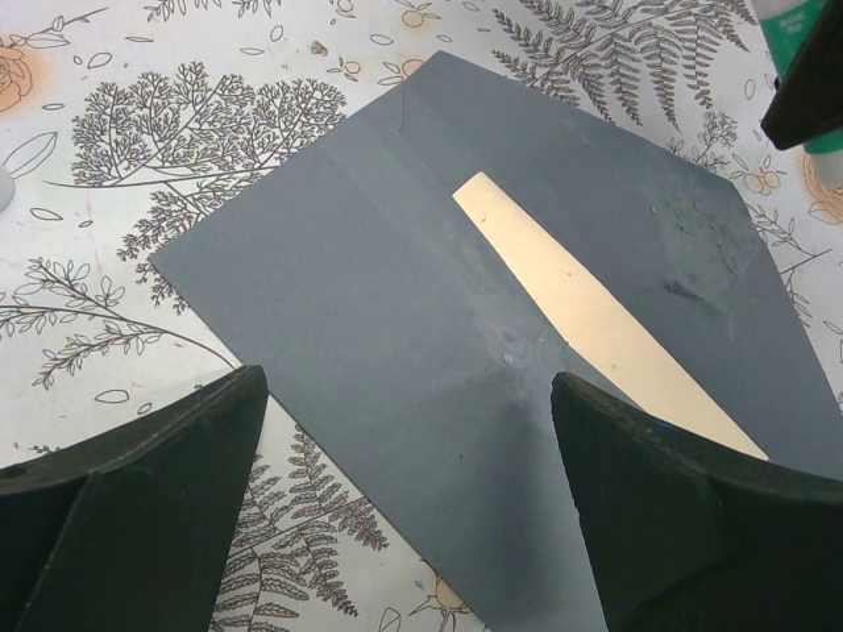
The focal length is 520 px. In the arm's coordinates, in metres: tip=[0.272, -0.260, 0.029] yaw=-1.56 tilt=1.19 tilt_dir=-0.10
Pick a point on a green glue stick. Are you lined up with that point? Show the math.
Green glue stick: pixel (788, 20)
Going straight down, the gripper lands at: (396, 390)
Gap right in the picture ≈ 0.098 m
Gap up in the picture ≈ 0.099 m
Picture right, in the arm's axes = (cos(yaw), sin(yaw)) = (cos(-1.56), sin(-1.56)) = (0.011, -1.000)
Picture up, in the arm's axes = (-sin(yaw), cos(yaw)) = (1.000, 0.011)
Move = gap right · picture right + gap up · picture up = 0.098 · (0.011, -1.000) + 0.099 · (1.000, 0.011) = (0.100, -0.097) m
Target = tip + move = (0.272, -0.260) + (0.100, -0.097) = (0.372, -0.357) m
Length of the move = √(0.100² + (-0.097)²) = 0.139 m
Lined up (within 0.02 m)? 0.139 ≥ 0.02, so no
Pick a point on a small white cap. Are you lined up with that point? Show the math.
Small white cap: pixel (826, 163)
Going straight down, the gripper lands at: (396, 390)
Gap right in the picture ≈ 0.131 m
Gap up in the picture ≈ 0.071 m
Picture right, in the arm's axes = (cos(yaw), sin(yaw)) = (cos(-1.56), sin(-1.56)) = (0.011, -1.000)
Picture up, in the arm's axes = (-sin(yaw), cos(yaw)) = (1.000, 0.011)
Move = gap right · picture right + gap up · picture up = 0.131 · (0.011, -1.000) + 0.071 · (1.000, 0.011) = (0.072, -0.130) m
Target = tip + move = (0.272, -0.260) + (0.072, -0.130) = (0.344, -0.390) m
Length of the move = √(0.072² + (-0.130)²) = 0.149 m
Lined up (within 0.02 m)? 0.149 ≥ 0.02, so no
